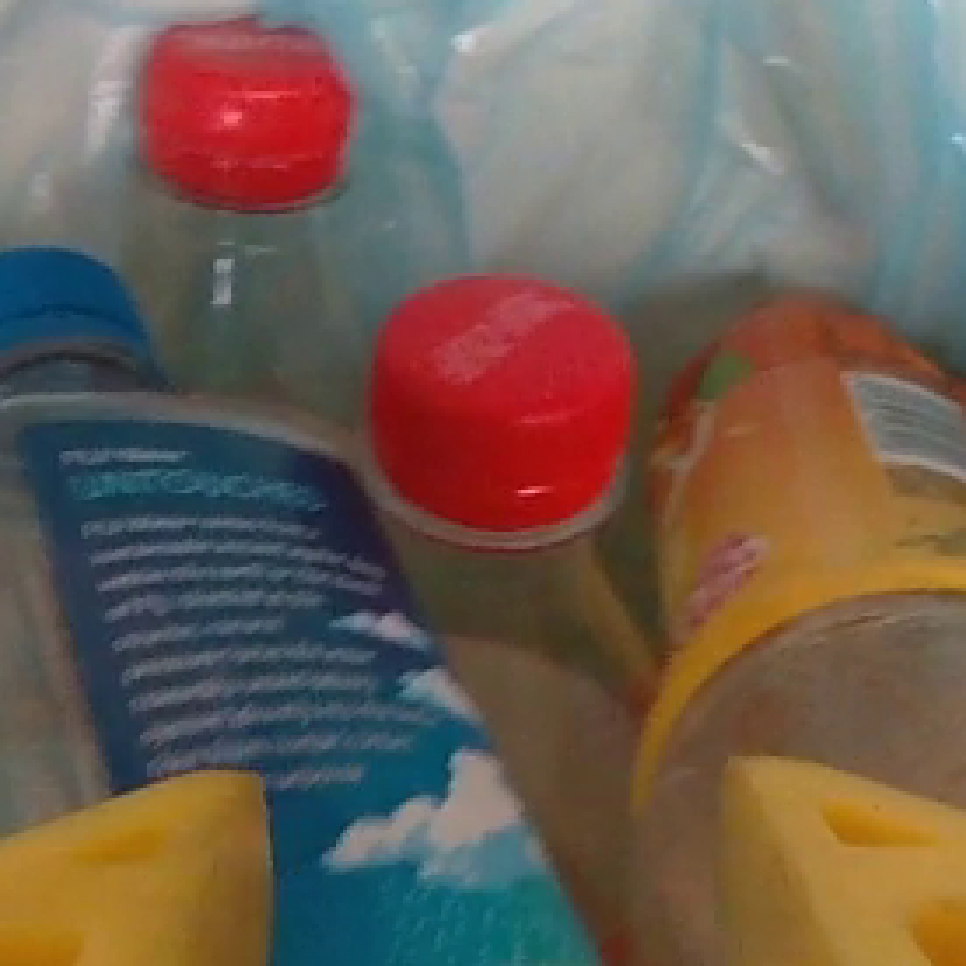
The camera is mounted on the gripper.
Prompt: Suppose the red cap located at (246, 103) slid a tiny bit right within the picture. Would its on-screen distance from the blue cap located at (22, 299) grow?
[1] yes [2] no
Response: 1

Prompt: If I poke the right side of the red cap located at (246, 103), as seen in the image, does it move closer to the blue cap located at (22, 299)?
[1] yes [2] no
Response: 1

